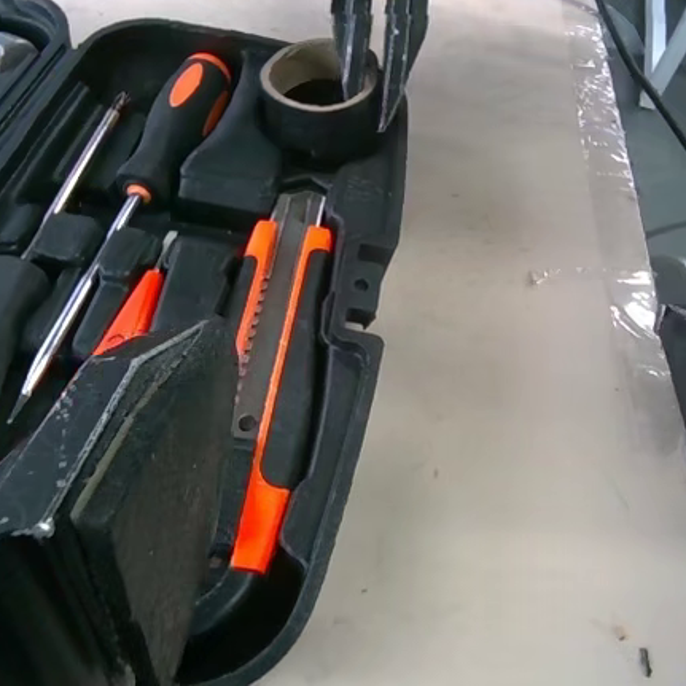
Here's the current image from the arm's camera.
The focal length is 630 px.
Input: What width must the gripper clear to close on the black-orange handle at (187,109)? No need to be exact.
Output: 2 cm
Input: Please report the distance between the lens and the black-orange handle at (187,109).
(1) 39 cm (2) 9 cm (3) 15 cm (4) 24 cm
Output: 4
